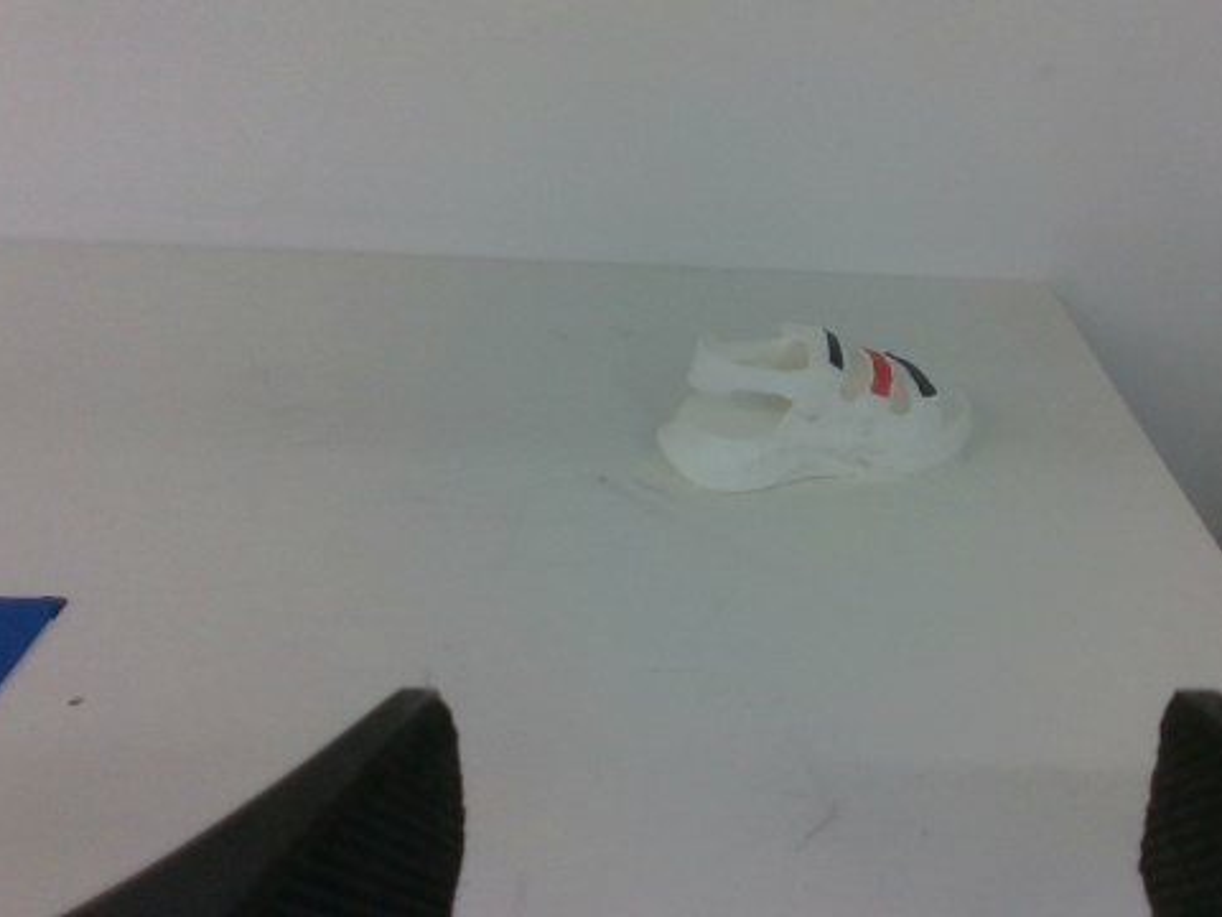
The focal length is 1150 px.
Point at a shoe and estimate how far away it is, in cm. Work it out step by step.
Location: (813, 416)
Edge pixels: (673, 417), (937, 391)
Apparent size = √((937 − 673)² + (417 − 391)²) = 265 px
Real size ≈ 10.6 cm
Distance = focal length × real size / apparent size = 1150 × 10.6 / 265 = 46.0 cm
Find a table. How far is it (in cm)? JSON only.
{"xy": [319, 459], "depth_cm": 45.4}
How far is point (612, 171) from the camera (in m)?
0.625
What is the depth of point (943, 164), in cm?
63.1
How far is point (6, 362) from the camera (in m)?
0.508
